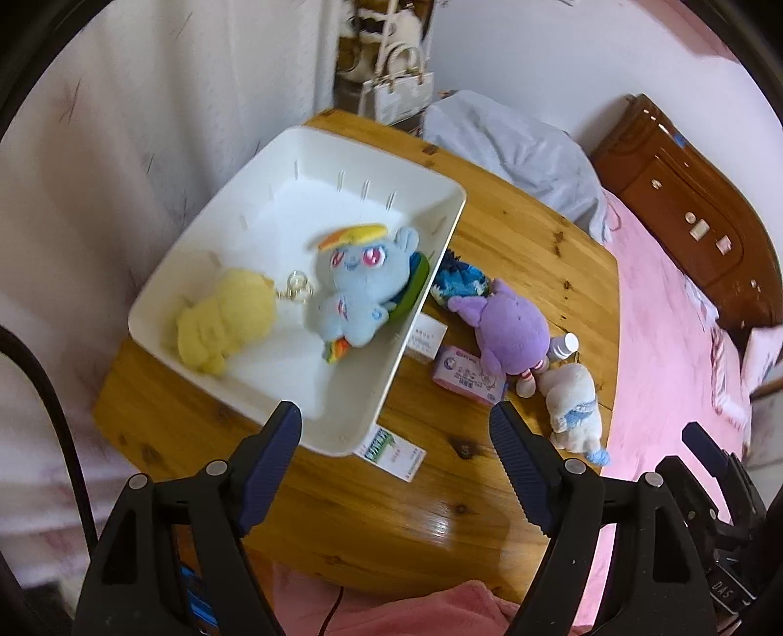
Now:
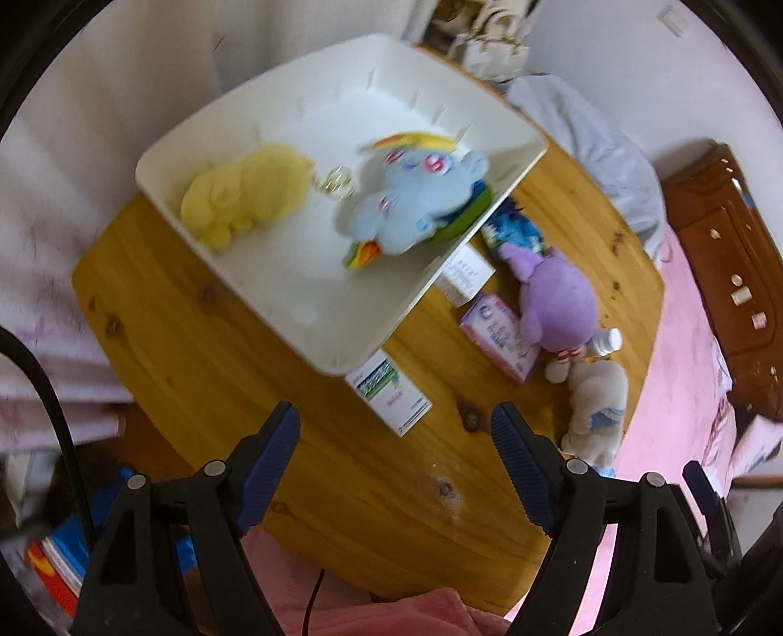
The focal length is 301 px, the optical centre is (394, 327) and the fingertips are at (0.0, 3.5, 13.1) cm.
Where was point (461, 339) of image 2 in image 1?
[436, 389]
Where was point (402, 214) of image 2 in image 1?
[358, 311]
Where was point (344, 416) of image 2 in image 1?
[361, 478]
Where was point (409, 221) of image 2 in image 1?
[366, 315]
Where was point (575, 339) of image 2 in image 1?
[531, 359]
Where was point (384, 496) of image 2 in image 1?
[411, 528]
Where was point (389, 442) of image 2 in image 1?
[402, 487]
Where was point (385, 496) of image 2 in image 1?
[412, 527]
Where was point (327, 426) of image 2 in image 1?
[350, 488]
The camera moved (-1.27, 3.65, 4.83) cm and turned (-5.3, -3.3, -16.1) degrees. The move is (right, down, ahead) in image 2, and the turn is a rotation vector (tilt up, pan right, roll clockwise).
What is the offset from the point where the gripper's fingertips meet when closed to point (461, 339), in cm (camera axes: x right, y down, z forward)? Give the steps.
In image 1: (436, 389)
Lens distortion: small
Without the rotation = (436, 389) rotated by (5.3, 3.3, 16.1) degrees = (438, 373)
Parallax in y = 373 - 339 = 34 px
Pixels from centre = 373 - 327 = 46 px
Depth = (focal length × move down - pixels from centre × move ahead) / parallax = (301 × 3.65 - 46 × 4.83) / 34 = (1098.65 - 222.18) / 34 = 876.47 / 34 = 25.8 cm
Right of the camera ≈ 5.9 cm
Down from the camera ≈ 1.1 cm
Offset = (right, down, depth) - fingertips = (5.9, 1.1, 25.8) - (0.0, 3.5, 13.1) = (5.9, -2.4, 12.7) cm
Between the fingers? no
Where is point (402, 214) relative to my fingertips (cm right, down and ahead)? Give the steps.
In image 1: (358, 311)
Lens distortion: too large to triangulate
Depth ≈ 19.5 cm
Right of the camera ≈ 0.5 cm
Down from the camera ≈ -7.7 cm
Offset = (right, down, depth) - fingertips = (0.5, -7.7, 19.5) - (0.0, 3.5, 13.1) = (0.5, -11.2, 6.4) cm
Between the fingers? no
